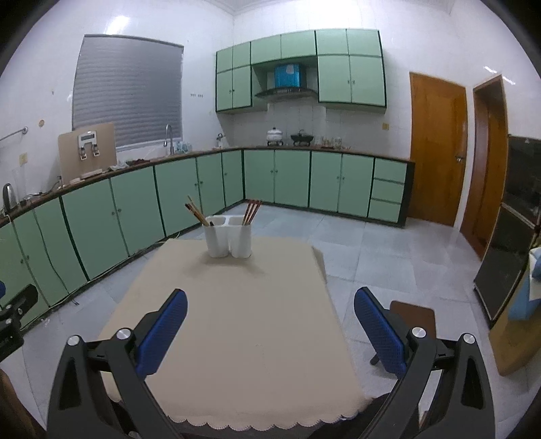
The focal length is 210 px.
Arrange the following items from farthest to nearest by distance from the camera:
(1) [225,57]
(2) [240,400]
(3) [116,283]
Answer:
(1) [225,57]
(3) [116,283]
(2) [240,400]

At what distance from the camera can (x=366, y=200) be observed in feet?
7.096

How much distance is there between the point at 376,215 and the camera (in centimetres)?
217.6

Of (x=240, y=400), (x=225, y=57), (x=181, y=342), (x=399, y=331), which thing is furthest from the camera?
(x=225, y=57)

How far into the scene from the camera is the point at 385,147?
2262 millimetres

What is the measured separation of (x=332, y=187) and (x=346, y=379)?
222.8 cm

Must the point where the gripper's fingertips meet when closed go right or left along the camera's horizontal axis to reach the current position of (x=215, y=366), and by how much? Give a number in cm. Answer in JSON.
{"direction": "left", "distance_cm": 10.4}

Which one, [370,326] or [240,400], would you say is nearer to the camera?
[370,326]

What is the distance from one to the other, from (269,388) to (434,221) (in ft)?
10.063

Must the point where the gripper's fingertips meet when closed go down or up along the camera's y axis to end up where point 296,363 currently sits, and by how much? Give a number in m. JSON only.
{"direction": "down", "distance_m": 0.216}

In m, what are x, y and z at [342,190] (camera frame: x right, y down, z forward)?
(0.829, -0.450, 2.256)

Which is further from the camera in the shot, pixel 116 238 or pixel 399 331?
pixel 116 238

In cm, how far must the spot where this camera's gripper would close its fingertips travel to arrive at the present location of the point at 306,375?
29.6

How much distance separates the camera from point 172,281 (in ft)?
1.817

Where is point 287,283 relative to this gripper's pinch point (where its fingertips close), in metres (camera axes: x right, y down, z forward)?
(0.045, 0.111, 0.431)

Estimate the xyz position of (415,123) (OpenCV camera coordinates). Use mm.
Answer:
(1858, -1368, 1922)

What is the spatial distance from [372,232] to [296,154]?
1.251 meters

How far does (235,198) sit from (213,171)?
1.972 feet

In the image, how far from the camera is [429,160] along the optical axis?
6.609 ft

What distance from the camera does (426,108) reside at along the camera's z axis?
1.748m

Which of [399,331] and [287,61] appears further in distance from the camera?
[287,61]

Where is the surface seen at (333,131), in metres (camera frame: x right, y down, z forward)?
(0.855, -1.327, 2.499)

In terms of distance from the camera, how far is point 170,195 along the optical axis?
1.764 metres

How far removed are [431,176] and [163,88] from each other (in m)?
3.575

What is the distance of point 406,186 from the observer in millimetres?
1876

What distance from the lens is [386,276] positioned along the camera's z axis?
1.341m

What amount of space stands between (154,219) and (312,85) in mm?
2585
